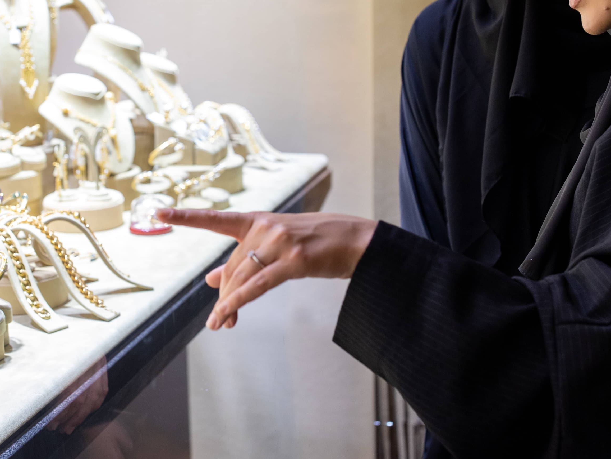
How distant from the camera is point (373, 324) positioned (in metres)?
0.87

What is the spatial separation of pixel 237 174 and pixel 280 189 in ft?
0.47

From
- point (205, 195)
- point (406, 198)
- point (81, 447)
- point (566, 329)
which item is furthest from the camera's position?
point (205, 195)

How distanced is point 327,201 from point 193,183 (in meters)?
0.97

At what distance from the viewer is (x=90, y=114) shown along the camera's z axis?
227cm

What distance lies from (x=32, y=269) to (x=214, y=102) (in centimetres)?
143

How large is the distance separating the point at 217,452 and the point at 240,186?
620 millimetres

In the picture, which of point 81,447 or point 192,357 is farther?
point 192,357

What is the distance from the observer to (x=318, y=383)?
311cm

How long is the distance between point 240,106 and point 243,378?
0.99m

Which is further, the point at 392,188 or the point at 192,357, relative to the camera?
the point at 392,188

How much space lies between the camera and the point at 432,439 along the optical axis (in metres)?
1.70

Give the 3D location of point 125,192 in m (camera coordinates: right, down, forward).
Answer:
(-0.41, -0.08, 2.35)

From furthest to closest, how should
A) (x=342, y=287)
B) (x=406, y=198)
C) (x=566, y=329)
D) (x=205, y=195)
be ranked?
(x=342, y=287) > (x=205, y=195) > (x=406, y=198) > (x=566, y=329)

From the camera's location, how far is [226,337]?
2.17 metres

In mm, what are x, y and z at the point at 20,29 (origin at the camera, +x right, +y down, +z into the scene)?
(-627, -438, 2253)

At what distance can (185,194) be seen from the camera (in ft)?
7.61

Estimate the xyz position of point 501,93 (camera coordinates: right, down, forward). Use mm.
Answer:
(287, -200, 1531)

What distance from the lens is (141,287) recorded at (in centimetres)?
176

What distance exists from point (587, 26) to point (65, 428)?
33.0 inches

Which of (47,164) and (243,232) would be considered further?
(47,164)

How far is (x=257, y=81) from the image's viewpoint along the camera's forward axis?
321cm

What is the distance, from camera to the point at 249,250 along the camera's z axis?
2.82 ft
